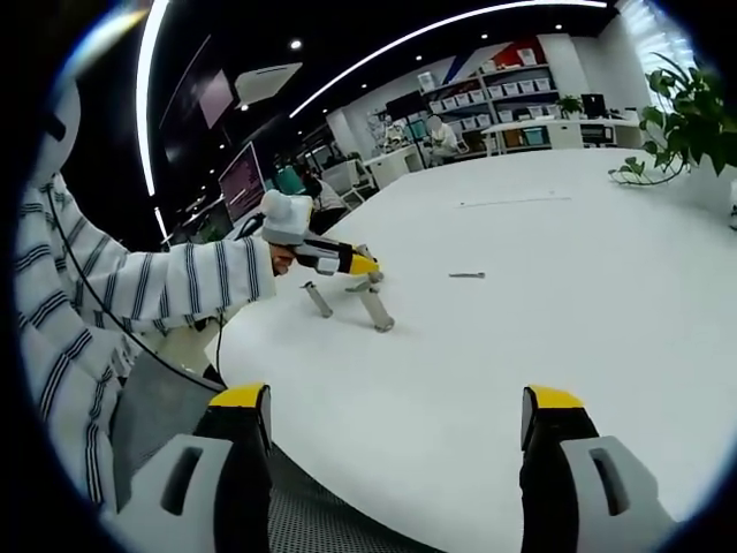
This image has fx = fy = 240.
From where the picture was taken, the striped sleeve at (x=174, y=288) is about 25.2 centimetres away.
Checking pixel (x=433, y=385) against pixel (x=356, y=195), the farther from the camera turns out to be pixel (x=356, y=195).
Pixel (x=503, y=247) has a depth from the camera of 34.2 centimetres.
